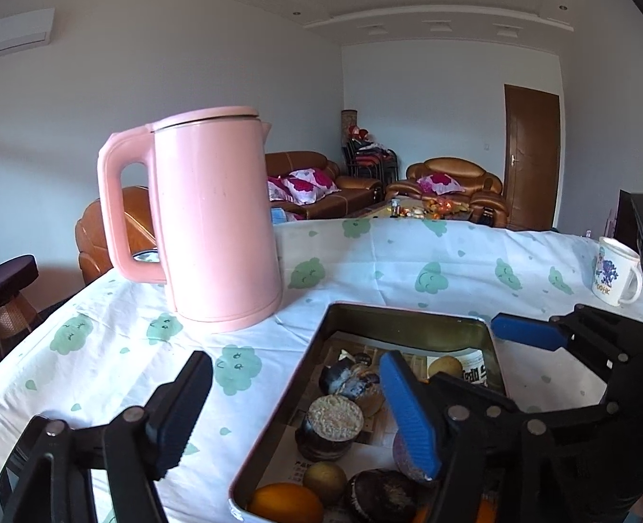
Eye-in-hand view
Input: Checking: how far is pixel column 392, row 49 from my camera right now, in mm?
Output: 3606
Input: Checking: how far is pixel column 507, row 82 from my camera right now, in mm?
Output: 2961
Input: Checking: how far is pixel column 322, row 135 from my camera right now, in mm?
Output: 3986
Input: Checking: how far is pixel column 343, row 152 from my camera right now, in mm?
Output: 4427
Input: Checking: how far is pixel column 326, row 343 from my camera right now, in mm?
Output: 268
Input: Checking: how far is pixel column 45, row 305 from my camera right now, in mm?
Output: 1412
